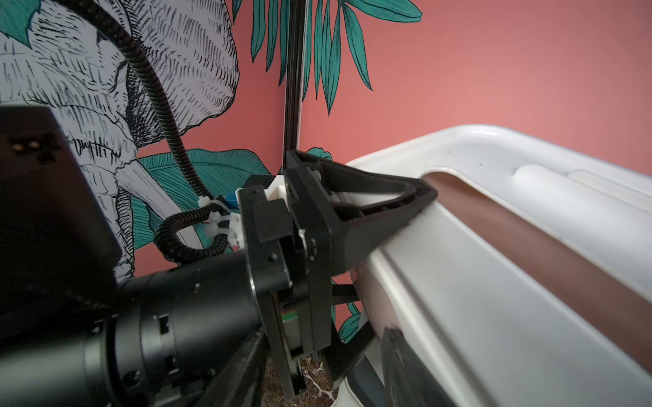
which is deeper the spot at pixel (551, 30) or the spot at pixel (207, 109)
Options: the spot at pixel (207, 109) | the spot at pixel (551, 30)

the spot at pixel (207, 109)

what is distance of the spot at pixel (283, 122) to the camera
Options: 69.4 centimetres | 151.8 centimetres

69.4 centimetres

Looking at this photo, what's the depth of the spot at pixel (239, 196)?
Options: 12.1 centimetres | 6.9 centimetres

12.1 centimetres

What's the depth of the spot at pixel (226, 99) in this frame?
Options: 123.7 centimetres | 56.6 centimetres

56.6 centimetres

If you stretched a string from the spot at pixel (283, 122) straight to the spot at pixel (551, 30), how long would it be?
Options: 57.7 centimetres | 305.2 centimetres | 100.6 centimetres | 175.2 centimetres

57.7 centimetres

quick q: the spot at pixel (379, 48) under 20 centimetres from the cam?
Options: Yes | No

No

Say the depth of the spot at pixel (561, 55).
Options: 19.6 centimetres | 48.2 centimetres | 30.8 centimetres | 12.5 centimetres

30.8 centimetres

